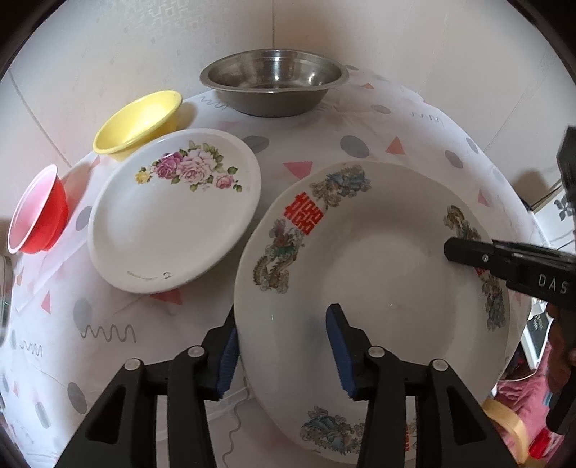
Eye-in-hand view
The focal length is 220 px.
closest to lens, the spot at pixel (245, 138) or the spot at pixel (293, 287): The spot at pixel (293, 287).
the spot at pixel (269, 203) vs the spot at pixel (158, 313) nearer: The spot at pixel (158, 313).
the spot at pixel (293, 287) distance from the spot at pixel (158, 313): 95 millimetres.
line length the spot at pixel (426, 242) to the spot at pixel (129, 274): 225 millimetres.
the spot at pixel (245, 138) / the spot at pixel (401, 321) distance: 210 millimetres.
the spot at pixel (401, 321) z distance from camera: 130 millimetres.
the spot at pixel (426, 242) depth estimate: 147 millimetres.
